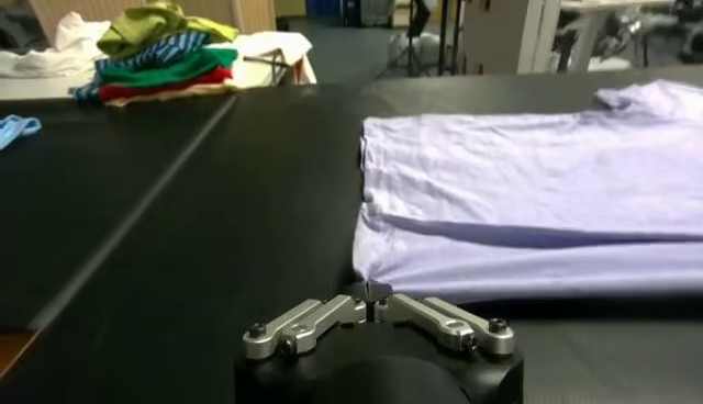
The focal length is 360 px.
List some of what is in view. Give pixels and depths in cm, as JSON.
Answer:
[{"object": "fabric", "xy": [527, 208], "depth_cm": 30.2}]

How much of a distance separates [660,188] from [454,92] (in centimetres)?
31.7

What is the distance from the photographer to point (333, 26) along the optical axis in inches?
227.76

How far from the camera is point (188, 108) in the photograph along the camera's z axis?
22.87 inches

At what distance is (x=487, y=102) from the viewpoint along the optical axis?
0.52 m

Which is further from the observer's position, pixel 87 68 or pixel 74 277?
pixel 87 68

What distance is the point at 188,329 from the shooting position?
22.9cm

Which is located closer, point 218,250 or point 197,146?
point 218,250

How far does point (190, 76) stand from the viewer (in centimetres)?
62.3

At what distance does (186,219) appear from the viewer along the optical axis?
32.9cm

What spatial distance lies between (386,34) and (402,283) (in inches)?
212.15

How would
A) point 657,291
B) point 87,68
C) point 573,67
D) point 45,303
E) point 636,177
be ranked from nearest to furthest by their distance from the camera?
point 657,291, point 45,303, point 636,177, point 87,68, point 573,67

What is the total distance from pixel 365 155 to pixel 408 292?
18.9cm

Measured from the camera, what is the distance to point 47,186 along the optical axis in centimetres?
39.7

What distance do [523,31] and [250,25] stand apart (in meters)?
1.50

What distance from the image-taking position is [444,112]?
503 mm

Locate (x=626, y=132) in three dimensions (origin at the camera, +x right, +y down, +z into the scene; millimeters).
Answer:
(311, -79, 404)

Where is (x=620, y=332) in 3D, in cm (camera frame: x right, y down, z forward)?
(15.7, 7.6, 20.9)
